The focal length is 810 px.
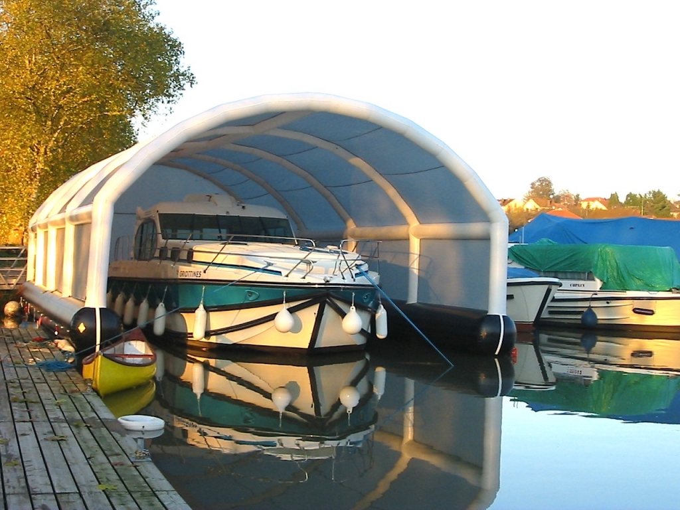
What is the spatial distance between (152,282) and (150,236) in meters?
1.70

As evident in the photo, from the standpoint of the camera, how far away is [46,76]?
74.6 feet

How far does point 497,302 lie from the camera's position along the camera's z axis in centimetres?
1394

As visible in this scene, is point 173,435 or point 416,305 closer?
point 173,435

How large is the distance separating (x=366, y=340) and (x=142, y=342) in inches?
209

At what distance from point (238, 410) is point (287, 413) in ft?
1.89

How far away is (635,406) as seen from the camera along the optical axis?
1064 cm

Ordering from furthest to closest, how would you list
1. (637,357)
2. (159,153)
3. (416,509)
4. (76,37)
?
(76,37), (637,357), (159,153), (416,509)

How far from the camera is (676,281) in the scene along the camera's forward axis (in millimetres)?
20953

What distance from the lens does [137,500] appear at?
5.23 meters

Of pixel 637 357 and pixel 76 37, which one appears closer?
pixel 637 357

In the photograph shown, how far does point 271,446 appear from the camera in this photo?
7875mm

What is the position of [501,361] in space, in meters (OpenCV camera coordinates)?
(2.85, 1.89, 14.34)

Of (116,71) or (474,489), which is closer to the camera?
(474,489)

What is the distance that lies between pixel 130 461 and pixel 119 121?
2148cm

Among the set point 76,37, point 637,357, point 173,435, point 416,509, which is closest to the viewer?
point 416,509

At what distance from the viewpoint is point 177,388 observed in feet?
35.4

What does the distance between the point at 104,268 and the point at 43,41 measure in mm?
13201

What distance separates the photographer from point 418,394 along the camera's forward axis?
10906 mm

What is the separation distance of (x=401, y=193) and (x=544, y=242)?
9217 millimetres

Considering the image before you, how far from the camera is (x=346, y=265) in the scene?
1389 centimetres

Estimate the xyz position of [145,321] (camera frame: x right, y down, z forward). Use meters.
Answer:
(-3.70, 1.25, 15.40)

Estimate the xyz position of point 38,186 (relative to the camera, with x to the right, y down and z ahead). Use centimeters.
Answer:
(-881, -199, 2367)
